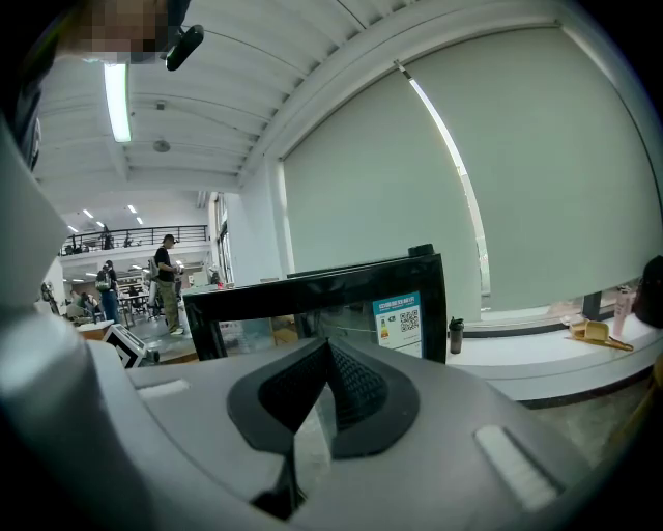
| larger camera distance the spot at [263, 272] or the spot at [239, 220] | the spot at [239, 220] |
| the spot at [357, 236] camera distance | 1.36 m |
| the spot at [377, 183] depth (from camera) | 1.18 m |
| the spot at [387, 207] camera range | 1.15 m |
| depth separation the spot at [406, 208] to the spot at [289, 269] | 0.89 m |
